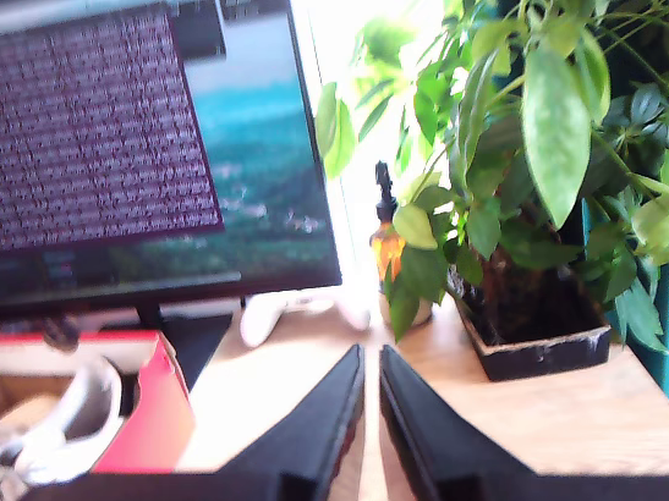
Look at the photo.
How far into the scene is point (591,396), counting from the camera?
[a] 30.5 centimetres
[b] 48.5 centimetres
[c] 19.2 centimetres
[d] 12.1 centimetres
b
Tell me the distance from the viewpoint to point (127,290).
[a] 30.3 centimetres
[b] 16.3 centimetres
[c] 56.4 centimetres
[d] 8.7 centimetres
c
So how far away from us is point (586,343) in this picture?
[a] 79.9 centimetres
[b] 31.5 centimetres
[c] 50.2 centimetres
c
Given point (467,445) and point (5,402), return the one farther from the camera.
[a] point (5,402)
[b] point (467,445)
a
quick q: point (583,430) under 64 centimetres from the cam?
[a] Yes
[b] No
a
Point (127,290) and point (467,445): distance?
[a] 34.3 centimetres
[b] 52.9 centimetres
b
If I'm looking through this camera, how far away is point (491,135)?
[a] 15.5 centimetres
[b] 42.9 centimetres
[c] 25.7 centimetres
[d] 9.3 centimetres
b
